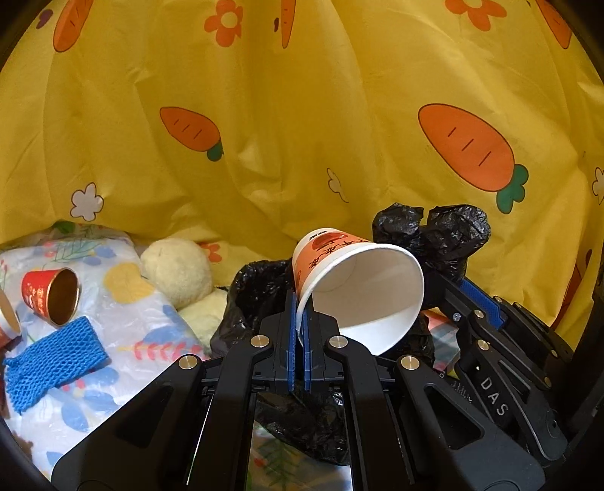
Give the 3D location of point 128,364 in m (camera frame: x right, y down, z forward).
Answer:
(-0.182, 0.133, 0.168)

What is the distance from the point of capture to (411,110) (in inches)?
8.47

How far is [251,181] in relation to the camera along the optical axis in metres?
0.415

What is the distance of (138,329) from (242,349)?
23.0 cm

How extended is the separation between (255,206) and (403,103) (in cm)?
33.4

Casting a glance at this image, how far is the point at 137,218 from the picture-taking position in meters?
0.364

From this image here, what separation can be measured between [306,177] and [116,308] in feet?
1.207

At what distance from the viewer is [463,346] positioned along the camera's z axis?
80 mm

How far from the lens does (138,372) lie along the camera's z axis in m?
0.166

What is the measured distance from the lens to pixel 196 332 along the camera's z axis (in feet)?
0.988

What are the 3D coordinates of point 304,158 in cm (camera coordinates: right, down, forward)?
(0.9, -14.1, 37.8)

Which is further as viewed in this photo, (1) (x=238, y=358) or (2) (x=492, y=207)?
(2) (x=492, y=207)

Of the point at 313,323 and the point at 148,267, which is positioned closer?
the point at 313,323

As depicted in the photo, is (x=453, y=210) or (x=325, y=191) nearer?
(x=453, y=210)

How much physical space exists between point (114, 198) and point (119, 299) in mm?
178

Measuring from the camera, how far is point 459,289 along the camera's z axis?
110 millimetres

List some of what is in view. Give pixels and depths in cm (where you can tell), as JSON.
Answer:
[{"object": "flower-patterned sheet", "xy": [132, 325], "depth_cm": 21.3}, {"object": "draped yellow curtain", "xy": [302, 113], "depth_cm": 31.4}, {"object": "blue foam mesh sleeve", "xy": [53, 363]}, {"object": "orange paper cup", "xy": [359, 287], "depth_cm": 16.1}, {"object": "fuzzy cream plush toy", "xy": [177, 272], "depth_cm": 32.0}, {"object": "wrinkled black bin liner", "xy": [257, 295], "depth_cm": 29.1}]

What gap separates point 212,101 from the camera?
307 mm
